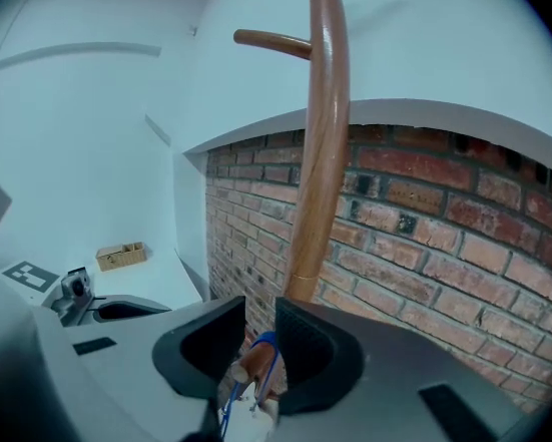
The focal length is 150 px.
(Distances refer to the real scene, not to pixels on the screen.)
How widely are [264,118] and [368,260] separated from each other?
355 millimetres

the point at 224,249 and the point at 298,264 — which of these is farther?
the point at 224,249

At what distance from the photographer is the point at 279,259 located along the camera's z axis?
18.92 inches

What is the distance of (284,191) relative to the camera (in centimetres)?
43.5

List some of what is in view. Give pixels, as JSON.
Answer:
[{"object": "peg", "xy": [245, 365]}, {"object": "strap", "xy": [262, 339]}, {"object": "white backpack", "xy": [245, 431]}]

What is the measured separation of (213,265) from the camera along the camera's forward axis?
0.896m

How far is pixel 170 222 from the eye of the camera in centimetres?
82.7

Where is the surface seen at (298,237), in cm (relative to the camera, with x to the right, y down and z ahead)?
(1.8, 1.3, 12.0)

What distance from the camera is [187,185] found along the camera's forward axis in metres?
0.779

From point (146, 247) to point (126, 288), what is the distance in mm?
333

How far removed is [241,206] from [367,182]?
1.468 ft

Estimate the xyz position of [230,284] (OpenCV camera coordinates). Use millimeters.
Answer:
(-241, 343, 752)

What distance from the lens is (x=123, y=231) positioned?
2.078ft

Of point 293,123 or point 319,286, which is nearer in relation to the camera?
point 293,123

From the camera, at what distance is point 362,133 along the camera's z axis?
270mm

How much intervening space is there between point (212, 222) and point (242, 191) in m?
0.355

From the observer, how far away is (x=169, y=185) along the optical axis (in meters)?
0.753

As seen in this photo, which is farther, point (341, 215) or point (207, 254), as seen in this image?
point (207, 254)
